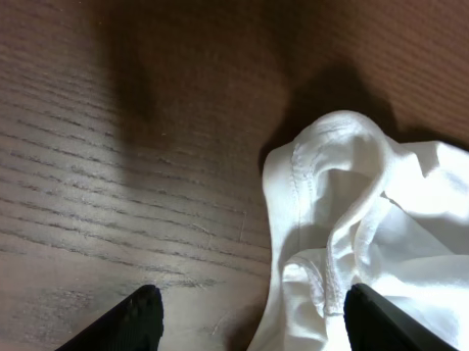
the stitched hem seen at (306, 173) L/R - right
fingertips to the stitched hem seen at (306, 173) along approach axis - 0.06m
